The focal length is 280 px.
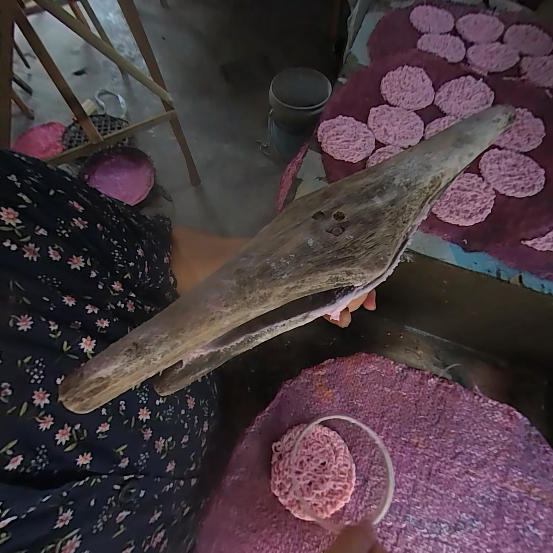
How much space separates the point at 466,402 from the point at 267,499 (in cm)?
22.5

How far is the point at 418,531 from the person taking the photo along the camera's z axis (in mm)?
257

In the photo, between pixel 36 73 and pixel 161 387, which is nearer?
pixel 161 387

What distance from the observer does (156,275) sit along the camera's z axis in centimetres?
27.1

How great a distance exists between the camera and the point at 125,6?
0.867 metres

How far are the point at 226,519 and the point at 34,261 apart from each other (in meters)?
0.267

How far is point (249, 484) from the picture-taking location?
10.54 inches

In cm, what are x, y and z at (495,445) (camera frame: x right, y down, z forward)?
(22.0, 17.0, 27.8)

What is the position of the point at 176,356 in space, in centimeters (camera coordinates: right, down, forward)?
(-5.1, 4.1, 14.2)

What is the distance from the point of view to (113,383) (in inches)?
5.27

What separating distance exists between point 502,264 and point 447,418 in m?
0.187

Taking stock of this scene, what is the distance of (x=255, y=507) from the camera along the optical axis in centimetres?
26.1

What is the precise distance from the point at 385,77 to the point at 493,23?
256 millimetres

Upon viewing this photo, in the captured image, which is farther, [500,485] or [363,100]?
[363,100]

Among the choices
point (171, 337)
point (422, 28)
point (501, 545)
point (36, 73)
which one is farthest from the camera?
point (36, 73)

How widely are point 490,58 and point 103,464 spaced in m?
0.723

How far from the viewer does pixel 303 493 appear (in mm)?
260

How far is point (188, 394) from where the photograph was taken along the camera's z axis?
254mm

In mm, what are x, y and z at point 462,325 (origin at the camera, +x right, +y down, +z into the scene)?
(306, 81, 458)

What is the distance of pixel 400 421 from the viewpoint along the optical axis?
0.291 metres

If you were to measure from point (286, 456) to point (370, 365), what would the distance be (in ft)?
0.419

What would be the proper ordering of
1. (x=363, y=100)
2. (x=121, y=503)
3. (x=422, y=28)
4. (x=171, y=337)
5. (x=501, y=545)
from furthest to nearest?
(x=422, y=28) → (x=363, y=100) → (x=501, y=545) → (x=121, y=503) → (x=171, y=337)

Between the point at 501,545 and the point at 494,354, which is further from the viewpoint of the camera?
the point at 494,354
